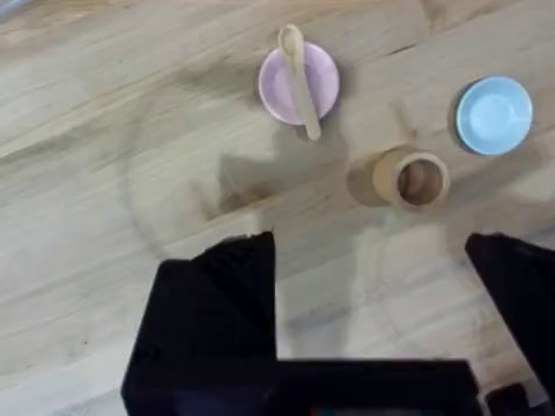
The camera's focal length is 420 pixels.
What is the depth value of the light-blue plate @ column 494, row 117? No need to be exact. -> ~44 centimeters
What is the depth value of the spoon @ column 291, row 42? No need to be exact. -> ~40 centimeters
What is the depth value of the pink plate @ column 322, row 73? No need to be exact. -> ~41 centimeters
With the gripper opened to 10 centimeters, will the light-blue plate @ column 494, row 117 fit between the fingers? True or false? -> true
